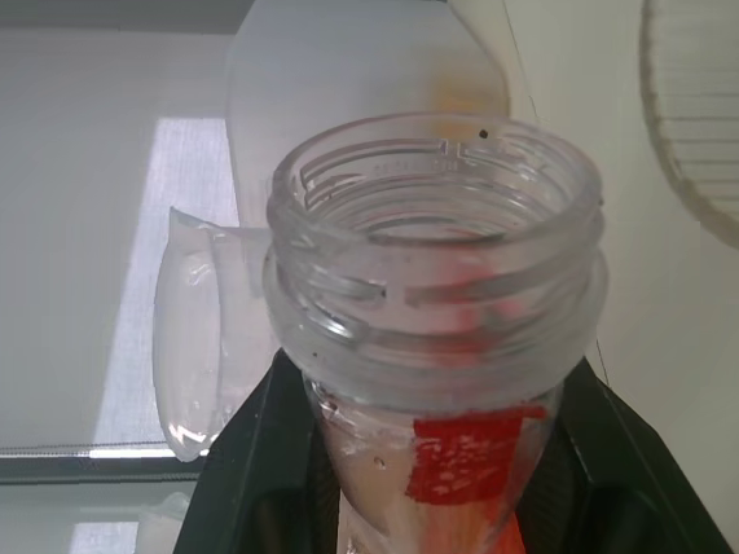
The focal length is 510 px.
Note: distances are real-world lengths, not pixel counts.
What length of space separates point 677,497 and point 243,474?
0.166 feet

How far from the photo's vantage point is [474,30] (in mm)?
547

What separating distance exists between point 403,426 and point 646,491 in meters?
0.030

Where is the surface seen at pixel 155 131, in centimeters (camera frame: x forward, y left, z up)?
(79.0, 33.0, 22.5)

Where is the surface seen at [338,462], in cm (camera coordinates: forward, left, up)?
(6.4, 0.4, -2.3)

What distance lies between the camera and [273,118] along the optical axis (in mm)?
396

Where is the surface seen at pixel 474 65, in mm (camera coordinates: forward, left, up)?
(444, -91, 183)

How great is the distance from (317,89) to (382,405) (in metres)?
0.369

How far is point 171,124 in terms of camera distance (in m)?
0.791

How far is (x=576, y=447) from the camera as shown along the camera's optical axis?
0.061m

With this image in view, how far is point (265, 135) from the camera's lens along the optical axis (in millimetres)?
402

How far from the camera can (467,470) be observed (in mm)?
60

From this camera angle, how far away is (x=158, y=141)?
0.788 metres

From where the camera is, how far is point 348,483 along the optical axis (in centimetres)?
6.5

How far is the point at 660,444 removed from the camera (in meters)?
0.064
